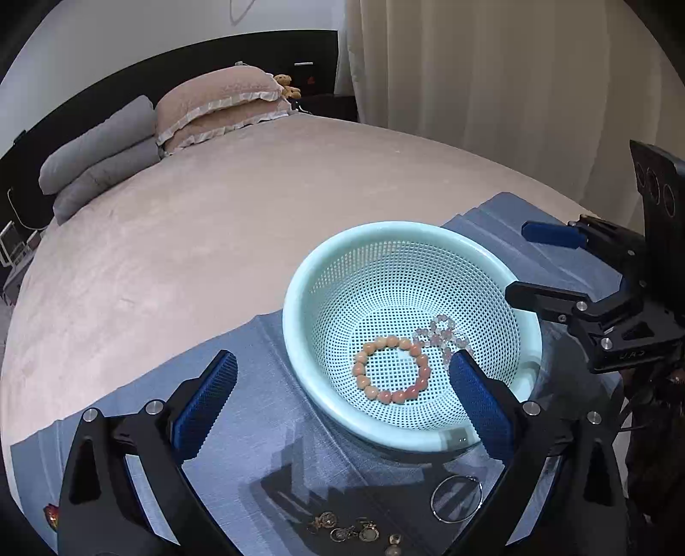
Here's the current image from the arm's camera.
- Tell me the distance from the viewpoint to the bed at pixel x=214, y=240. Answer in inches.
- 15.1in.
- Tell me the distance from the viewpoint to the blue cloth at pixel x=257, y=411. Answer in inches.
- 8.0in.
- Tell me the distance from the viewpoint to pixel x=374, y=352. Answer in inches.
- 9.6in.
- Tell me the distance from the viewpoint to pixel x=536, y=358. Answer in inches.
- 6.3in.
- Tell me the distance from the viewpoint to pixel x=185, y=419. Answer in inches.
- 2.5in.
